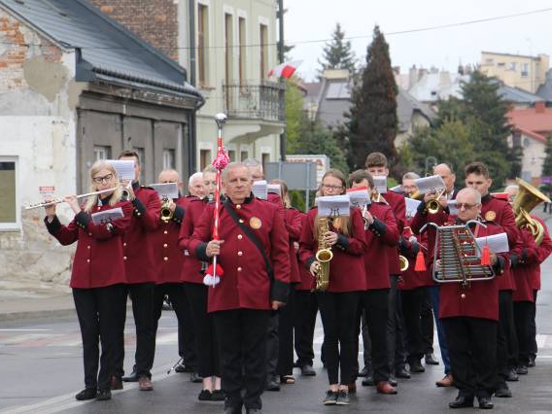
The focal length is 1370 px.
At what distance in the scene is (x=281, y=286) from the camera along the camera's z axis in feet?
33.7

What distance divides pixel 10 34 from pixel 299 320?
597 inches

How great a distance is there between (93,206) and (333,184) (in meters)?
2.03

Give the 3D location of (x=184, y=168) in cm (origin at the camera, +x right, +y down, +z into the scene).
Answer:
(-236, -99, 3527)

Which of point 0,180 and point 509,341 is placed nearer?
point 509,341

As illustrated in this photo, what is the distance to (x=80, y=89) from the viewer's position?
2696cm

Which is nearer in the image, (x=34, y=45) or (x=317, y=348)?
(x=317, y=348)

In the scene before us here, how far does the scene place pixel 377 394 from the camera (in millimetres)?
12011

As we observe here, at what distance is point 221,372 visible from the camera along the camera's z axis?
10366 millimetres

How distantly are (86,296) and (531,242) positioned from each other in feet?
14.7

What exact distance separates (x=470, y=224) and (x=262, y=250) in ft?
6.48

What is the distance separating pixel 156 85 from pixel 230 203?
21.7m

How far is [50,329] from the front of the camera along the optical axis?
19598 millimetres

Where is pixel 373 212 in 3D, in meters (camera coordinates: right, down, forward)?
(0.86, 0.05, 12.12)

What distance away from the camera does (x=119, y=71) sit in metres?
29.1

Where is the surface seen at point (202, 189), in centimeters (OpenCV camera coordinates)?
(-65, -16, 1221)

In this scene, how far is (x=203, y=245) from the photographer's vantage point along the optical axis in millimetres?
10209

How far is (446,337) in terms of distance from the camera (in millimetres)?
11310

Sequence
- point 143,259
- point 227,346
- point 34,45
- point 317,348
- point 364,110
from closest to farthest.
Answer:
point 227,346 → point 143,259 → point 317,348 → point 34,45 → point 364,110

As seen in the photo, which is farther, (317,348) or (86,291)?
(317,348)

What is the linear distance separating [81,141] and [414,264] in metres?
14.8

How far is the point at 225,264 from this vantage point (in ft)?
33.7

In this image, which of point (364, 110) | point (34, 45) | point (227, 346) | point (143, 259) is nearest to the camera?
point (227, 346)
